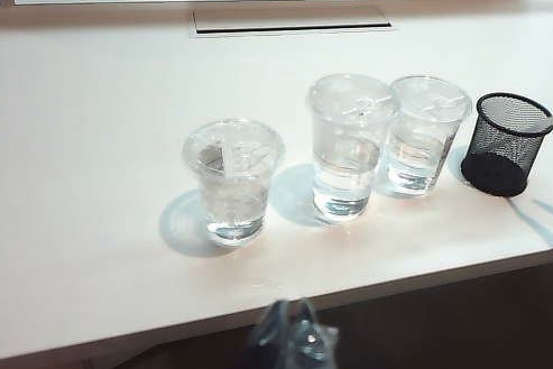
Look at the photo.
With respect to the gripper tips, the lateral displacement of the cup at pixel column 233, row 155 is 10.3 centimeters left.
Along where the gripper points, the separation between its tips and the cup at pixel column 233, row 155 is 36.3 centimeters.
